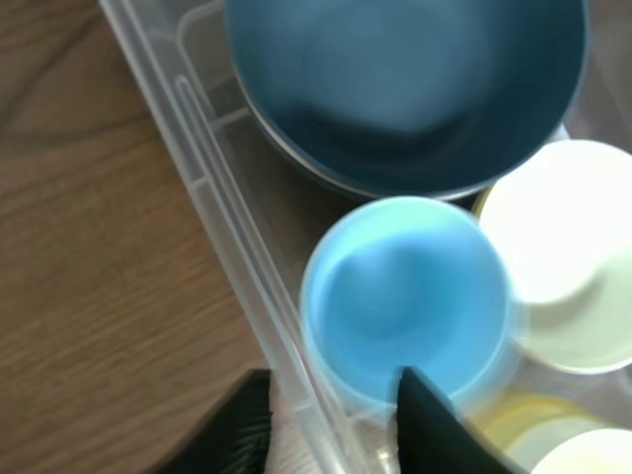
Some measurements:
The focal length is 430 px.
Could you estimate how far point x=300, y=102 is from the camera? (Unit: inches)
9.6 inches
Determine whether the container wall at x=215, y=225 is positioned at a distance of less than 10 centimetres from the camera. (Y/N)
N
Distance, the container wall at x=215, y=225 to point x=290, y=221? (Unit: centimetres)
4.8 centimetres
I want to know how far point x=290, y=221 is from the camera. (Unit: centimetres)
27.7 centimetres
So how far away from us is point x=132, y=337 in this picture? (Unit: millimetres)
264 millimetres
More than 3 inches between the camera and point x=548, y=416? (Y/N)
Y
